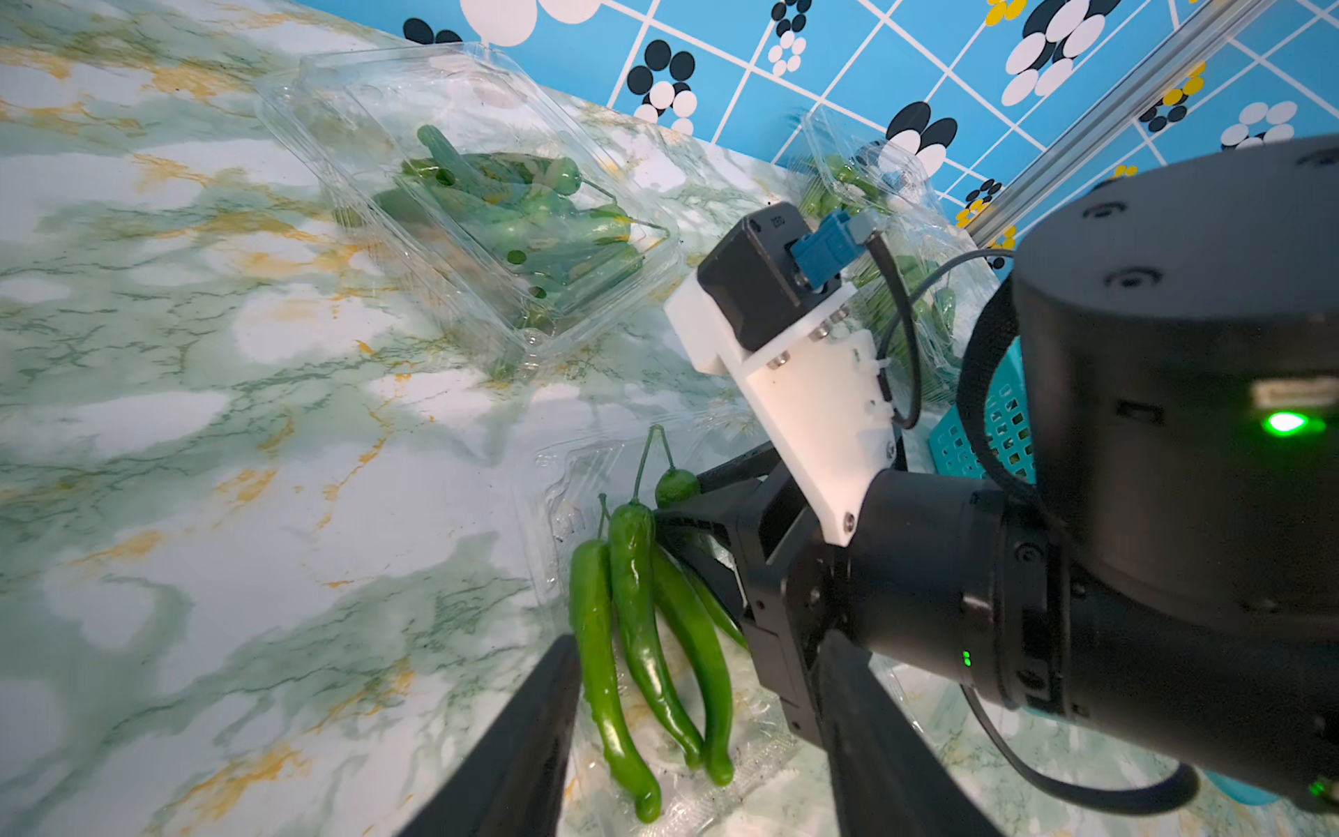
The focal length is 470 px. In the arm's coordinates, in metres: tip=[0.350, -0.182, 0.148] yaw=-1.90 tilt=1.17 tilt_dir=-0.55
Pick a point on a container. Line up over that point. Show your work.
Container: pixel (527, 254)
Spot straight below the gripper: (536, 715)
Gap right in the image: about -0.054 m
Gap up in the image: about 0.168 m
Image right, in the arm's axes = (cos(yaw), sin(yaw)) = (cos(-1.90), sin(-1.90)) = (-0.323, -0.946)
Image up, in the arm's axes = (-sin(yaw), cos(yaw)) = (0.946, -0.323)
Move = gap right * image right + gap up * image up = -0.054 * (-0.323, -0.946) + 0.168 * (0.946, -0.323) = (0.176, -0.003) m
New position = tip + move = (0.350, -0.182) + (0.176, -0.003) = (0.526, -0.185) m
Distance to move = sqrt(0.176^2 + (-0.003)^2) = 0.176 m
Lined up before the move (within 0.02 m)? 0.176 >= 0.02, so no
